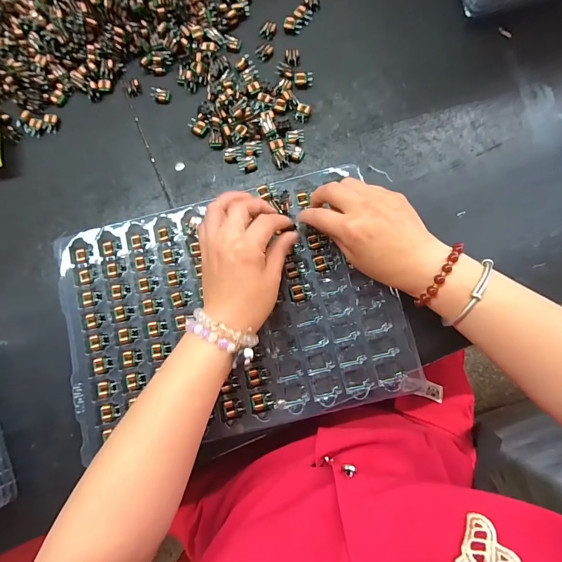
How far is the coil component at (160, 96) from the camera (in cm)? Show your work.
Opposite edges: (150, 95), (171, 95)
Actual size ≈ 2.3 cm
Size in the image = 171 − 150 = 21 px
Focal length ≈ 330 px
Distance = focal length × actual size ÷ size in the image = 330 × 2.3 ÷ 21 = 36.1 cm
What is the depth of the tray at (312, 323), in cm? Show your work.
Opposite edges: (70, 360), (401, 299)
Actual size ≈ 34.2 cm
Size in the image = √((401 − 70)² + (360 − 299)²) = 337 px
Distance = focal length × actual size ÷ size in the image = 330 × 34.2 ÷ 337 = 33.5 cm
